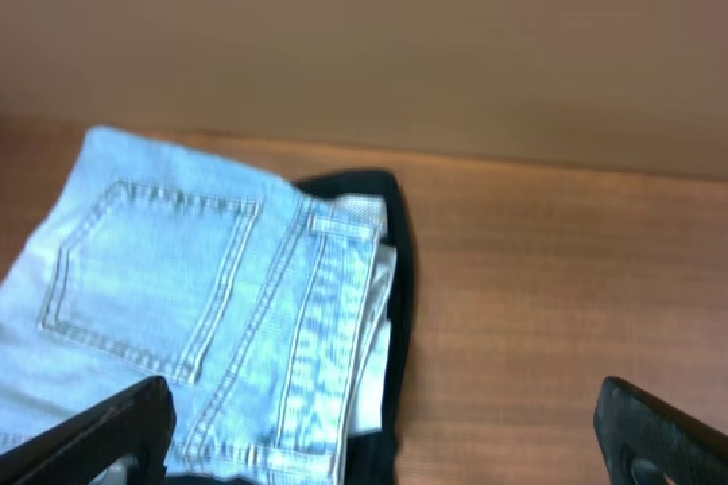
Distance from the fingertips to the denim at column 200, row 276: 0.241 meters.
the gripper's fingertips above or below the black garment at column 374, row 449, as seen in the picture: Above.
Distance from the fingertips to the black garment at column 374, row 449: 0.210 meters.
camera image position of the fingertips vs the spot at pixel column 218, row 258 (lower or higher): Lower.
